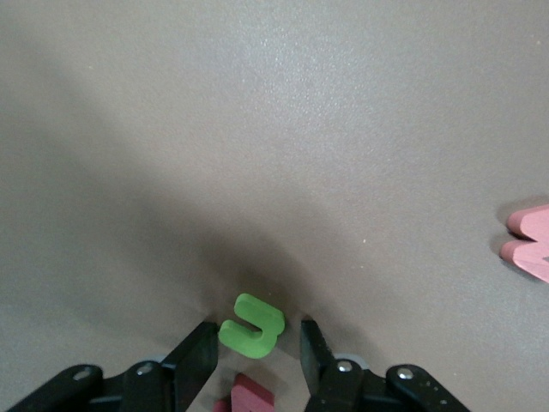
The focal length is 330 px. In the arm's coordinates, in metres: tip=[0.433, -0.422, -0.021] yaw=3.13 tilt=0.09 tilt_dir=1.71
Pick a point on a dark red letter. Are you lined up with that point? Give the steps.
Dark red letter: at (249, 396)
Where the gripper would land: (256, 335)
Error right in the image ≈ -0.004 m
Error up in the image ≈ -0.022 m
Image right, in the arm's axes = (cos(yaw), sin(yaw)) = (cos(3.13), sin(3.13)) = (-1.000, 0.012)
Image up, in the arm's axes = (-sin(yaw), cos(yaw)) = (-0.012, -1.000)
Move = error right × image right + error up × image up = -0.004 × (-1.000, 0.012) + (-0.022) × (-0.012, -1.000) = (0.004, 0.022) m
Goal = tip + move = (0.433, -0.422) + (0.004, 0.022) = (0.437, -0.400) m
Distance to move = √(0.004² + 0.022²) = 0.022 m
Lined up (within 0.02 m)? 0.022 ≥ 0.02, so no
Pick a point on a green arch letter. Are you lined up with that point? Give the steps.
Green arch letter: at (267, 331)
Where the gripper would land: (256, 335)
Error right in the image ≈ 0.006 m
Error up in the image ≈ 0.012 m
Image right, in the arm's axes = (cos(yaw), sin(yaw)) = (cos(3.13), sin(3.13)) = (-1.000, 0.012)
Image up, in the arm's axes = (-sin(yaw), cos(yaw)) = (-0.012, -1.000)
Move = error right × image right + error up × image up = 0.006 × (-1.000, 0.012) + 0.012 × (-0.012, -1.000) = (-0.006, -0.012) m
Goal = tip + move = (0.433, -0.422) + (-0.006, -0.012) = (0.427, -0.434) m
Distance to move = √((-0.006)² + (-0.012)²) = 0.013 m
Lined up (within 0.02 m)? 0.013 < 0.02, so yes
